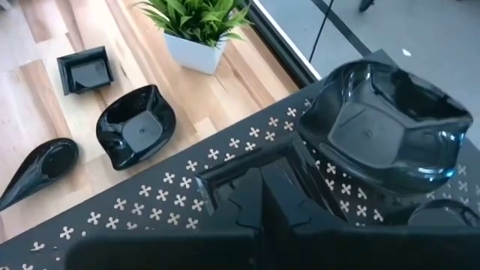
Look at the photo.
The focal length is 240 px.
If the camera pans right, does the small black plate at column 84, row 66 leave the frame earlier or later than whatever is at the centre right now? earlier
For a grab at the centre of this view, which way should the robot correct to get the small black plate at column 84, row 66, right or left? left
